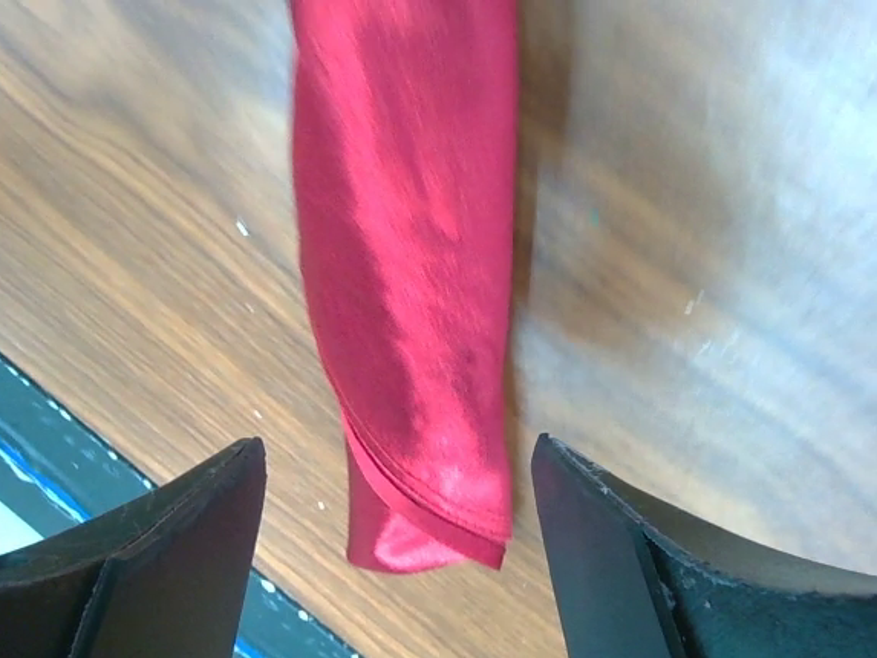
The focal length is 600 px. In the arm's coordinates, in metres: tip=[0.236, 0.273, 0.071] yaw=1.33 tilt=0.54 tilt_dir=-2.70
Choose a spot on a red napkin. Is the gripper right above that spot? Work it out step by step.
Red napkin: pixel (406, 83)
Spot straight below the gripper: (439, 389)
Offset right in the image: about -0.010 m
Offset up in the image: about 0.082 m
Image right, in the arm's axes = (cos(yaw), sin(yaw)) = (cos(1.33), sin(1.33)) = (0.238, 0.971)
Image up, in the arm's axes = (-sin(yaw), cos(yaw)) = (-0.971, 0.238)
Move = offset right * image right + offset up * image up = -0.010 * (0.238, 0.971) + 0.082 * (-0.971, 0.238) = (-0.082, 0.010) m
Goal = tip + move = (0.236, 0.273) + (-0.082, 0.010) = (0.154, 0.283) m
Distance to move = sqrt((-0.082)^2 + 0.010^2) = 0.083 m
Lined up (within 0.02 m)? 0.083 >= 0.02, so no
